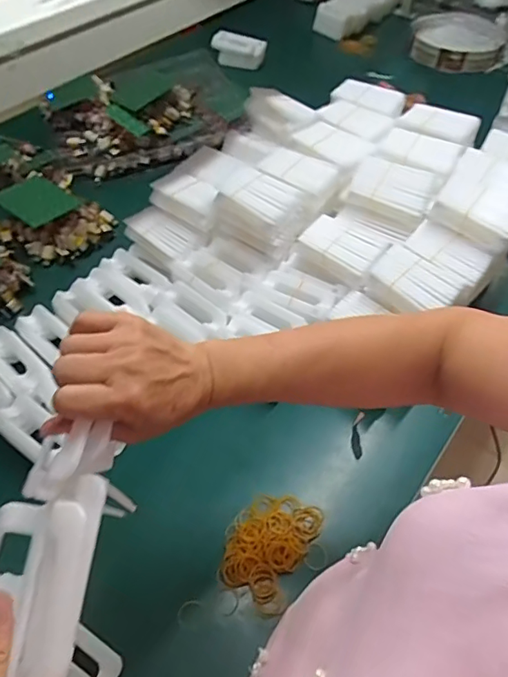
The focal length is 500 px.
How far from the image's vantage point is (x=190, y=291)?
2.569ft

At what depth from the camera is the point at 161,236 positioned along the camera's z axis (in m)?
0.832

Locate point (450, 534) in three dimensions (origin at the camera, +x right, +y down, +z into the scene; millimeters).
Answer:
(98, 97, 248)

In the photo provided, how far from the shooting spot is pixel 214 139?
1142 millimetres

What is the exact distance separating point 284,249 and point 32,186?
53.6 cm

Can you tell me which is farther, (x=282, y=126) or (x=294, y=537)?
(x=282, y=126)

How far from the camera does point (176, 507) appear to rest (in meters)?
0.640

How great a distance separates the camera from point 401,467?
674mm

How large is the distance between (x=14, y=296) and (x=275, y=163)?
0.492 m

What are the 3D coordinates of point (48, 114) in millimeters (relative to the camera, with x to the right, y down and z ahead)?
(-497, -541, 1209)

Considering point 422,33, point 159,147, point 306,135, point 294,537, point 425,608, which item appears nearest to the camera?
point 425,608

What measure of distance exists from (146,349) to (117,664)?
0.394 m

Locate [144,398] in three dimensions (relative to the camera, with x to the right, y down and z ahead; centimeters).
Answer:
(-6.9, 3.8, 31.6)

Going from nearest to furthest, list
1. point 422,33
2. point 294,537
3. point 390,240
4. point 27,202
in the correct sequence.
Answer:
point 294,537 < point 390,240 < point 27,202 < point 422,33

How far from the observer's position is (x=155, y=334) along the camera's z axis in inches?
13.69

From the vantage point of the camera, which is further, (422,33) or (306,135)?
(422,33)

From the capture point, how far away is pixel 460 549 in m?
0.238

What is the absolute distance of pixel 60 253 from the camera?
36.86 inches

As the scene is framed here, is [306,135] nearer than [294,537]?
No

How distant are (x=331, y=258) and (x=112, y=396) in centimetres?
50.8

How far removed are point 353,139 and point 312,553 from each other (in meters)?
0.644

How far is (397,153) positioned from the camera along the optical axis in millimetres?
803
